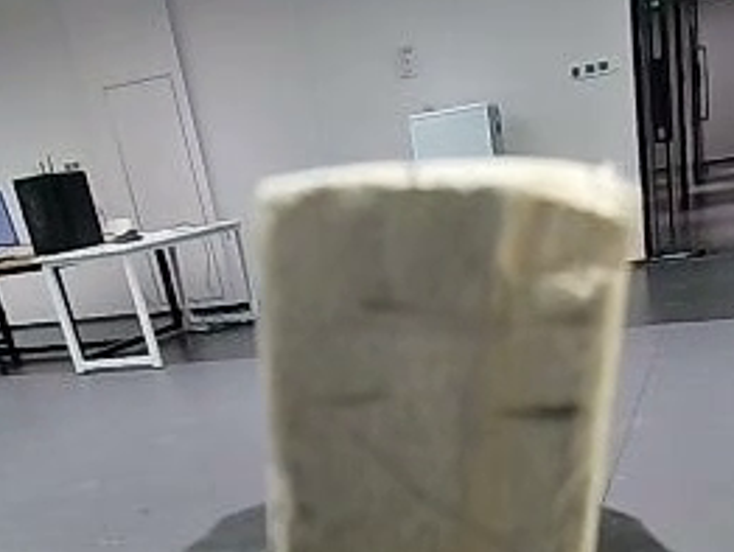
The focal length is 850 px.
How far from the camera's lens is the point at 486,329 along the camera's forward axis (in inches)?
2.31

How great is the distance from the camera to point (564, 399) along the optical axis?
0.06 meters

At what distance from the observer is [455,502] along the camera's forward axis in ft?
0.19

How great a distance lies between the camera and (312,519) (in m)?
0.06

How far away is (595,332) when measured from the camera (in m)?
0.06

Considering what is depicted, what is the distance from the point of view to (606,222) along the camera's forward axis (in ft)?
0.20

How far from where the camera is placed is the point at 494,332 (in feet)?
0.19

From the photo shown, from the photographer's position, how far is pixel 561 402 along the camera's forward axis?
5.8cm

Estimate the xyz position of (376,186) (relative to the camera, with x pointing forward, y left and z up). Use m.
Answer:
(0.059, -0.001, 0.006)

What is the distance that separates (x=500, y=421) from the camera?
0.191 feet
